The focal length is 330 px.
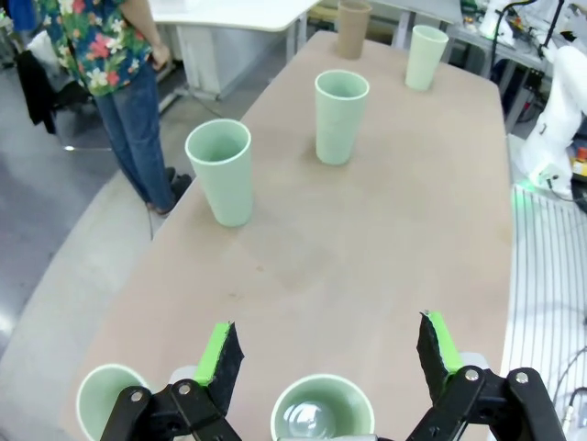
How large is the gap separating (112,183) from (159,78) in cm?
107.3

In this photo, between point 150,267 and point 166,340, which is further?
point 150,267

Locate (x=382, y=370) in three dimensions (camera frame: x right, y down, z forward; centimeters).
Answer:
(11.7, 19.5, 41.6)

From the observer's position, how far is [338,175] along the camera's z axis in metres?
0.60

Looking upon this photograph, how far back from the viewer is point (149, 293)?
46.7 cm

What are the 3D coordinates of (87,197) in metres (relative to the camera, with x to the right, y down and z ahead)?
(-1.209, -0.178, 1.655)

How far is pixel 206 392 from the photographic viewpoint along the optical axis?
0.09m

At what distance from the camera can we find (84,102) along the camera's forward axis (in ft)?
6.08

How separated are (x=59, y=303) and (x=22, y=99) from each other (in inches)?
98.71

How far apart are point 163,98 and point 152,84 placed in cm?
124.1

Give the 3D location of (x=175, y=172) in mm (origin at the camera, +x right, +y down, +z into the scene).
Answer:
(-665, -305, 1731)

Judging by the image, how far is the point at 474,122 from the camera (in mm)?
720

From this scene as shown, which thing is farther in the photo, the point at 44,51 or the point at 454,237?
the point at 44,51

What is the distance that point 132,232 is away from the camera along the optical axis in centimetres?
153.7

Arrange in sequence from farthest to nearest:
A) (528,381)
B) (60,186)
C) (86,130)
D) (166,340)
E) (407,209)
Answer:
(86,130) → (60,186) → (407,209) → (166,340) → (528,381)

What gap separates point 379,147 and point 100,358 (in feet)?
2.07

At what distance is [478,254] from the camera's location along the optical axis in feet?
1.70

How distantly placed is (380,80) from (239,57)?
1.74 meters

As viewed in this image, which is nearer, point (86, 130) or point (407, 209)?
point (407, 209)

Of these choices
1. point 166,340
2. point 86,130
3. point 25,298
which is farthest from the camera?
point 86,130

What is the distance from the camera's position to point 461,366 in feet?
0.30

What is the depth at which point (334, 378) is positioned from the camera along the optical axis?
0.867 ft

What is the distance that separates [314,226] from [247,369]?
24.8 centimetres
